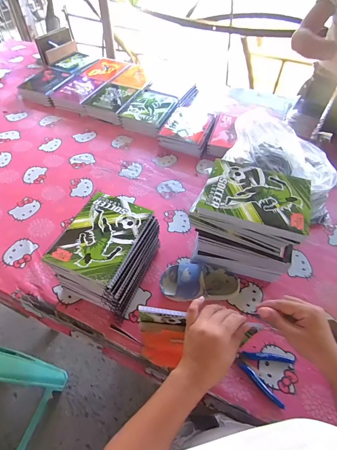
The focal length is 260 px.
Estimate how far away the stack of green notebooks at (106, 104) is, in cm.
107.6
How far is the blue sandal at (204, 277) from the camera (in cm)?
60.3
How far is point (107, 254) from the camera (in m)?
0.53
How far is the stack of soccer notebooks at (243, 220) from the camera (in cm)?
59.5
